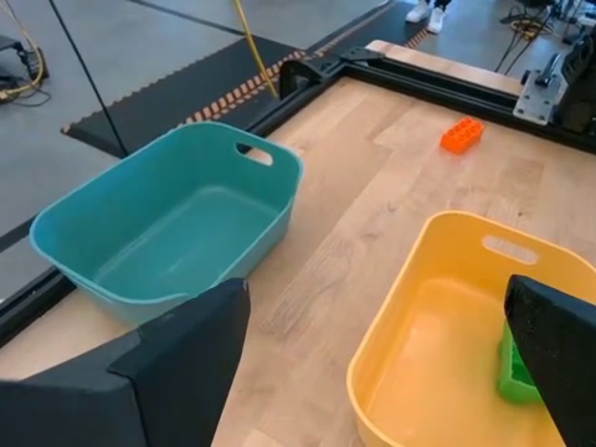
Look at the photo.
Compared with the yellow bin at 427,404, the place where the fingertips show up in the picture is higher.
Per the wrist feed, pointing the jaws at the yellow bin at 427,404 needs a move down.
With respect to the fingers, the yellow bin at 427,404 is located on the right.
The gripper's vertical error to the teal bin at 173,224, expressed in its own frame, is 8.3 centimeters down.
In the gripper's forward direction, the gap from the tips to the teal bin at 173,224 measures 29.3 centimeters.
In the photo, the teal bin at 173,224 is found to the left of the gripper.
